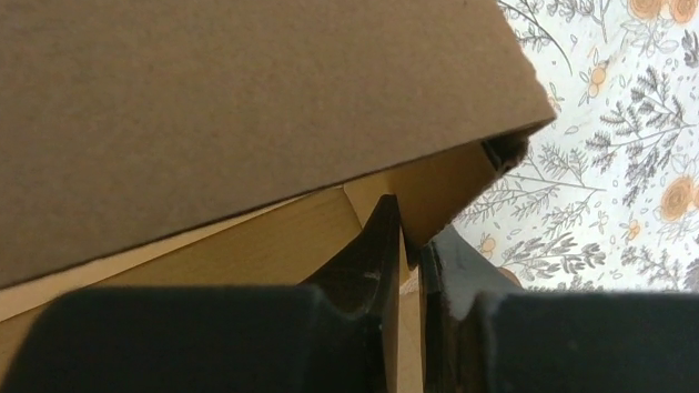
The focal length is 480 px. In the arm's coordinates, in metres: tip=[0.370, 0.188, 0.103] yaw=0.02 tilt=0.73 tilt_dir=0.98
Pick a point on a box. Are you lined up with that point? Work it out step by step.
Box: at (231, 54)
Where the gripper would land if it went straight down: (319, 130)
Error right in the picture ≈ -0.054 m
Error up in the picture ≈ 0.055 m
Picture right, in the arm's axes = (cos(yaw), sin(yaw)) = (cos(0.02), sin(0.02)) = (1.000, 0.020)
Picture up, in the arm's axes = (-sin(yaw), cos(yaw)) = (-0.020, 1.000)
Move = error right × picture right + error up × picture up = -0.054 × (1.000, 0.020) + 0.055 × (-0.020, 1.000) = (-0.055, 0.054) m
Goal = tip + move = (0.370, 0.188) + (-0.055, 0.054) = (0.315, 0.242) m
Distance to move = √((-0.055)² + 0.054²) = 0.077 m
Lined up (within 0.02 m)? 0.077 ≥ 0.02, so no
